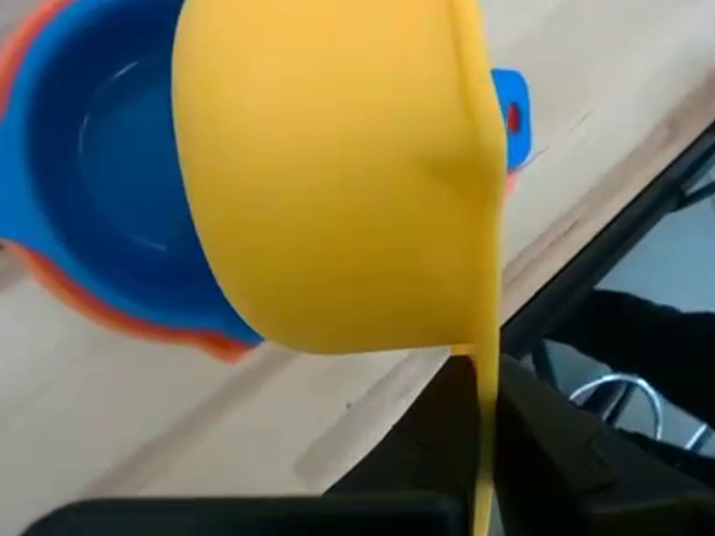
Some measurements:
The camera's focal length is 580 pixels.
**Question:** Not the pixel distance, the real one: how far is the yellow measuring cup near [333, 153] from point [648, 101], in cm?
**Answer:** 25.2 cm

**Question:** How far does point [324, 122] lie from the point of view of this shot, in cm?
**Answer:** About 7.4 cm from the camera.

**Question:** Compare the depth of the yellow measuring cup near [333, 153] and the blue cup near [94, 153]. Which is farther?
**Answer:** The blue cup is the more distant one.

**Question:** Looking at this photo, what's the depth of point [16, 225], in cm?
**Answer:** The camera is 11.8 cm from point [16, 225].

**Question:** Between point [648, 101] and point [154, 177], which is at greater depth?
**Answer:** Probably point [648, 101].

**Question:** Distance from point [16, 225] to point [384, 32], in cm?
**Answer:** Best guess: 8.5 cm.

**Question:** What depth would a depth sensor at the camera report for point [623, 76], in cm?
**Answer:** Depth: 25.8 cm.

